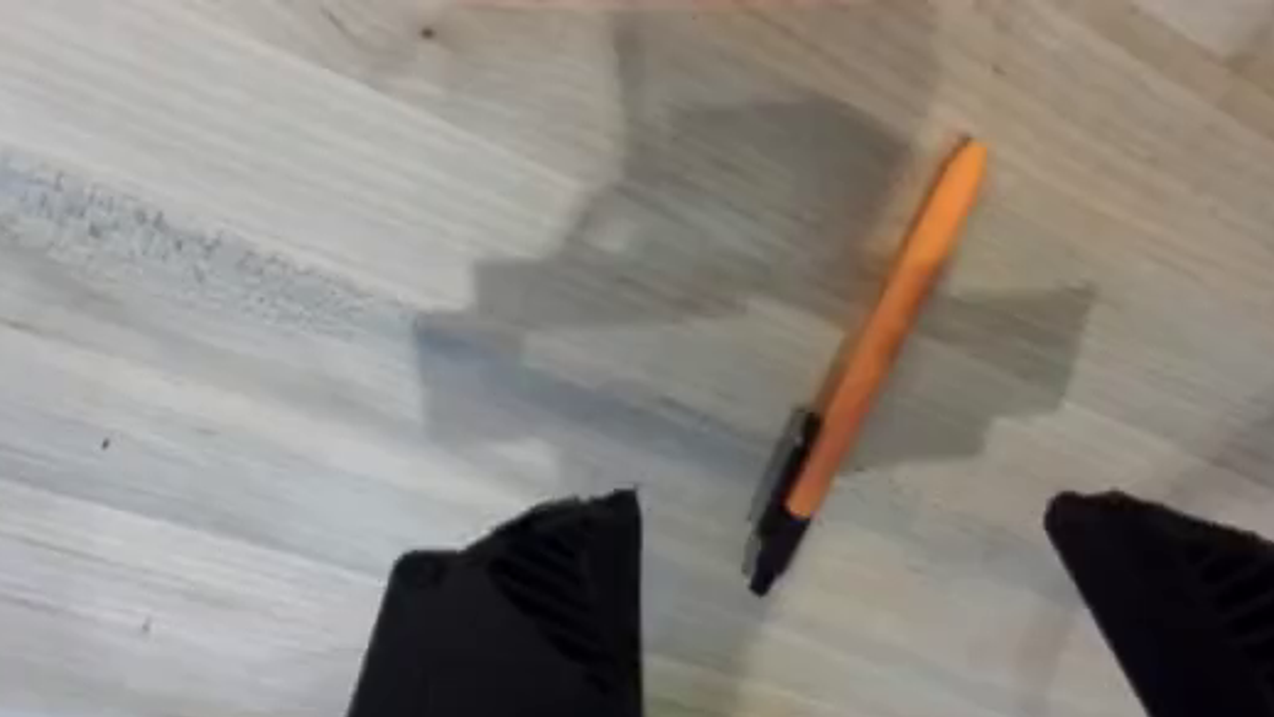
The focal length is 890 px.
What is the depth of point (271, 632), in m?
0.282
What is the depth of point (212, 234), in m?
0.215
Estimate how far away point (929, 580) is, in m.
0.302
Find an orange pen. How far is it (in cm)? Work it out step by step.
Position in the image: (830, 428)
Edges: (750, 572), (983, 145)
Apparent size = √((983 − 750)² + (572 − 145)²) = 486 px
True size ≈ 14.2 cm
Distance from the camera = focal length × true size / apparent size = 890 × 14.2 / 486 = 26.0 cm
